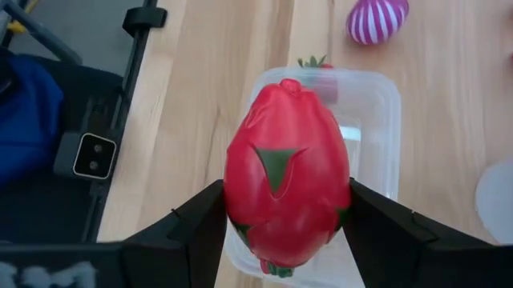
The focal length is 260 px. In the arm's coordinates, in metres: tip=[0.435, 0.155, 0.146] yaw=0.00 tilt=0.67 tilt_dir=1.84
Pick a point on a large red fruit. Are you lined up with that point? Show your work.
Large red fruit: at (287, 196)
Spot straight below the gripper: (283, 188)
Offset right in the image ≈ 0.004 m
Offset up in the image ≈ -0.005 m
Image right, in the arm's axes = (cos(yaw), sin(yaw)) = (cos(0.00), sin(0.00)) = (1.000, 0.000)
Image up, in the arm's axes = (-sin(yaw), cos(yaw)) = (0.000, 1.000)
Move = offset right · image right + offset up · image up = 0.004 · (1.000, 0.000) + (-0.005) · (0.000, 1.000) = (0.004, -0.005) m
New position = tip + move = (0.435, 0.155) + (0.004, -0.005) = (0.439, 0.150) m
Distance to move = √(0.004² + (-0.005)²) = 0.006 m
Lined up (within 0.02 m)? 0.006 < 0.02, so yes
